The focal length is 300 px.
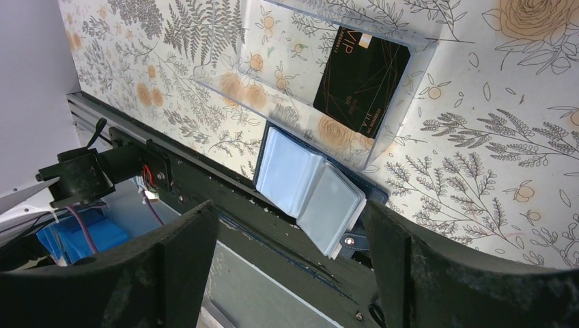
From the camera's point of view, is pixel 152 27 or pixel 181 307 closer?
pixel 181 307

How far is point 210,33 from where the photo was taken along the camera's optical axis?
0.348 m

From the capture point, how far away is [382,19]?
9.15 inches

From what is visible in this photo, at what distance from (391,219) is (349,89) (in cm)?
17.6

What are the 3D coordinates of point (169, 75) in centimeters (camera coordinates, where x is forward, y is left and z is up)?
(42.8, 17.9, 13.4)

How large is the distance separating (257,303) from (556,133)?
0.469 meters

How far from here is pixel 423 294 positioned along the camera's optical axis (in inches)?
3.21

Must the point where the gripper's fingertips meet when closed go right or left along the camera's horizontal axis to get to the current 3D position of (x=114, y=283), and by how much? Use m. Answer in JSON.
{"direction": "left", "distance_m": 0.038}

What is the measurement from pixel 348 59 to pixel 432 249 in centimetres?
20.6

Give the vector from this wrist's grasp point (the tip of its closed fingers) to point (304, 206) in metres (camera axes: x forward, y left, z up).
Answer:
(0.193, -0.015, -0.026)

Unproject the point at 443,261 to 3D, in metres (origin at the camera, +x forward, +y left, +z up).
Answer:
(0.072, -0.037, -0.023)

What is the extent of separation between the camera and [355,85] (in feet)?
0.846

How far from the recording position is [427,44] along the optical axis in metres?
0.221

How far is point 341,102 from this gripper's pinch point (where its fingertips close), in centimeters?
15.2

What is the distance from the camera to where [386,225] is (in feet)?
0.372

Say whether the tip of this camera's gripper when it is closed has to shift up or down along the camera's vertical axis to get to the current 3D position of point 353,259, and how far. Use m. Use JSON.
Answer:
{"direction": "down", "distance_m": 0.089}

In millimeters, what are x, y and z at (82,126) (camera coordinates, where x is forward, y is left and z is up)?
(708, 507, 98)

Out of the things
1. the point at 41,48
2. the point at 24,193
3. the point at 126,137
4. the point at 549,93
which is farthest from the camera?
the point at 41,48

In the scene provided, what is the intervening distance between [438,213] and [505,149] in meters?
0.077

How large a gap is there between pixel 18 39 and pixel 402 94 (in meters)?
0.763

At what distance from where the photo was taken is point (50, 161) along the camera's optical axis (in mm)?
727

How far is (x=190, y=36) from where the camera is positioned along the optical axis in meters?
0.372

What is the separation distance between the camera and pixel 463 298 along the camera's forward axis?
0.204 ft

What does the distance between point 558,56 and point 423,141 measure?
98 mm

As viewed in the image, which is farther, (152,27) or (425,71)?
(152,27)

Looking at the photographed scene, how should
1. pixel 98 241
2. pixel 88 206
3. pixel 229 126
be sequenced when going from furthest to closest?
pixel 88 206, pixel 98 241, pixel 229 126
